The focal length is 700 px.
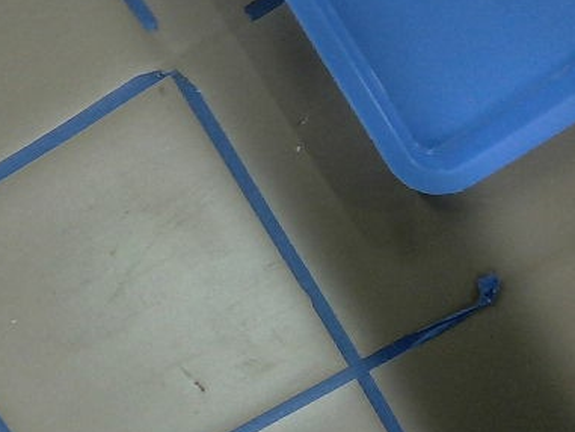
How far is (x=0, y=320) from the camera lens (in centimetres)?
48.5

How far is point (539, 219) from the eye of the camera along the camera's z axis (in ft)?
1.53

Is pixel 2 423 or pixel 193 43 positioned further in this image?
pixel 2 423

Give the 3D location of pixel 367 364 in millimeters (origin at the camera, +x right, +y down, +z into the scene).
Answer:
(55, 103, 486)

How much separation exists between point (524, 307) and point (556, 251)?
0.04m

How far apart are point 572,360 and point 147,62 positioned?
1.145ft

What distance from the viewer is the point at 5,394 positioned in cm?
49.4

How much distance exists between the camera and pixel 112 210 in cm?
47.2

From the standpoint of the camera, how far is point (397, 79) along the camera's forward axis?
450mm

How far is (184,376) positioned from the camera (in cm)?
49.1

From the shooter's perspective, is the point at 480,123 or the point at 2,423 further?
the point at 2,423

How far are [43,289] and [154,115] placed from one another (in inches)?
5.72

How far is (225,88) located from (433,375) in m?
0.24

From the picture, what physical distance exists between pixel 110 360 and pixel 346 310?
170mm

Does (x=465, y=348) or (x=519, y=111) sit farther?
(x=465, y=348)

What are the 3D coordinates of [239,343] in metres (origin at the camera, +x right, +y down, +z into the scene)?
(-0.034, 0.089, 0.487)

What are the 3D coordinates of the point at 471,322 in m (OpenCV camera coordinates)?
(0.125, 0.072, 0.481)

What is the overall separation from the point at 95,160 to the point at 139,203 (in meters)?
0.04

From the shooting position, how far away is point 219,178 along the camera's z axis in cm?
46.8

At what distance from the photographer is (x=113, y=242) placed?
1.560 feet

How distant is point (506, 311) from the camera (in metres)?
0.48
